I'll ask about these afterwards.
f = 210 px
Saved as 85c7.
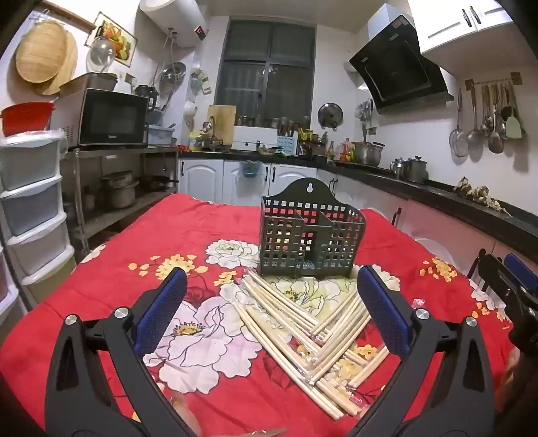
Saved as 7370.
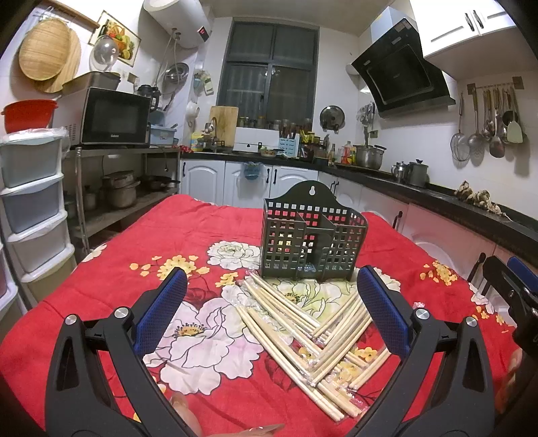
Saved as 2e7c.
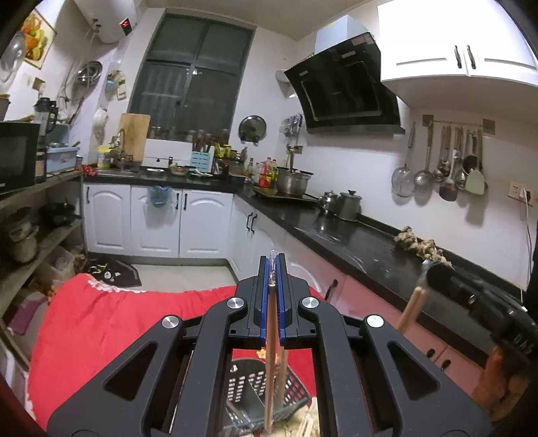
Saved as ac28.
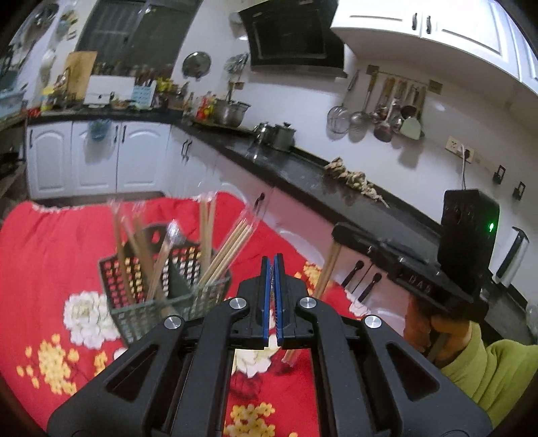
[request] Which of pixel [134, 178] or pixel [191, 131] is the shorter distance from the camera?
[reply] Pixel [191, 131].
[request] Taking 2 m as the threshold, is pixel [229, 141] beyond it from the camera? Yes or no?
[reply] No.
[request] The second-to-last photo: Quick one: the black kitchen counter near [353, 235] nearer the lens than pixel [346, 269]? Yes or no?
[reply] No.
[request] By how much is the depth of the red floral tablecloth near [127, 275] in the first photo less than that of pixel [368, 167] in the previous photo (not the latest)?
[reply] 0.878 m.
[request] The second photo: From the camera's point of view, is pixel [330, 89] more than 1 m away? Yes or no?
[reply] Yes.
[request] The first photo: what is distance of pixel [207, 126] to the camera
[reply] About 1.805 m.
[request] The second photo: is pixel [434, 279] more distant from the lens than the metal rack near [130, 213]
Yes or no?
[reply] No.
